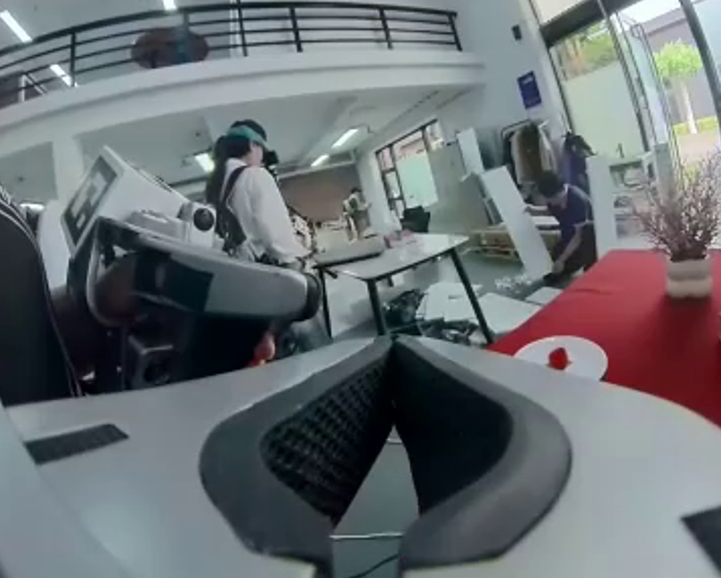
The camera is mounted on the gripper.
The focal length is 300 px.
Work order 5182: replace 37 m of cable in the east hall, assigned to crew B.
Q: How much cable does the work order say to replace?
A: 37 m
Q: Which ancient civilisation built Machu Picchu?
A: The Inca
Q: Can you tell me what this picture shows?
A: A wide-angle view past a dark gripper shows a bright indoor workspace with tables, equipment and a few people, including one wearing a cap and a white top.
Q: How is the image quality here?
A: Bright but somewhat soft, with wide-angle distortion
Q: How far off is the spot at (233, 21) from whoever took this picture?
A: 2.6 meters
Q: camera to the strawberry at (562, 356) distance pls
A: 0.4 meters
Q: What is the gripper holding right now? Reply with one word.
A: Nothing
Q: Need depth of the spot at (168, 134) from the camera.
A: 3.2 meters
